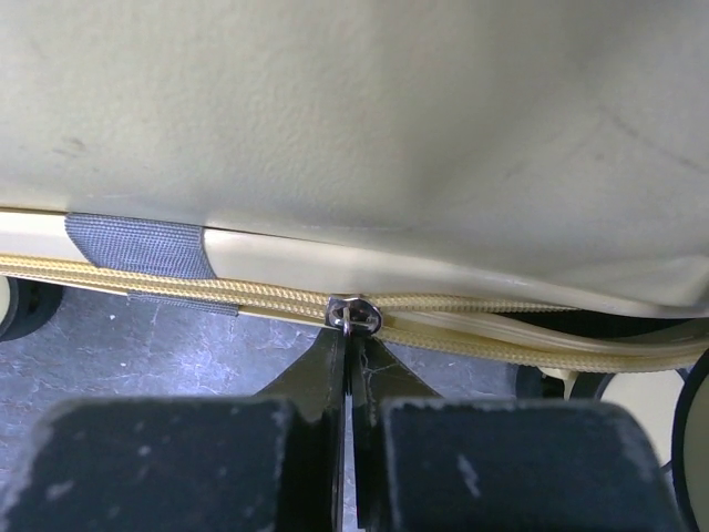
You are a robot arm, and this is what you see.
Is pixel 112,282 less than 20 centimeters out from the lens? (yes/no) yes
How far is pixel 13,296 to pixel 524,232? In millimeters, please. 209 millimeters
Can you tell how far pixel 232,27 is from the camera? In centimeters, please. 6 centimeters
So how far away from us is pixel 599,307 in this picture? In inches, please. 4 inches
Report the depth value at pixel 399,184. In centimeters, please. 8 centimeters
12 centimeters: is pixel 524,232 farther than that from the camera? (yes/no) no
